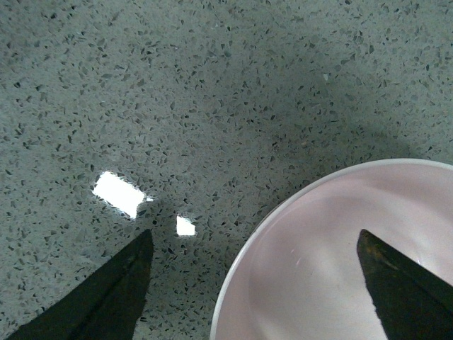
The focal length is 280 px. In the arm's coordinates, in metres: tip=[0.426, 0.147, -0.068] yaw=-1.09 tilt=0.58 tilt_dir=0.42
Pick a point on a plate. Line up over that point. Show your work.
Plate: at (294, 282)
Spot straight below the gripper: (242, 227)
Error right in the picture ≈ 0.023 m
Error up in the picture ≈ -0.025 m
Picture right, in the arm's axes = (cos(yaw), sin(yaw)) = (cos(-1.09), sin(-1.09)) = (0.462, -0.887)
Picture up, in the arm's axes = (-sin(yaw), cos(yaw)) = (0.887, 0.462)
Move = error right × picture right + error up × picture up = 0.023 × (0.462, -0.887) + (-0.025) × (0.887, 0.462) = (-0.012, -0.032) m
New position = tip + move = (0.426, 0.147) + (-0.012, -0.032) = (0.414, 0.115) m
Distance to move = √((-0.012)² + (-0.032)²) = 0.034 m
Lined up before moving (within 0.02 m)? 0.034 ≥ 0.02, so no
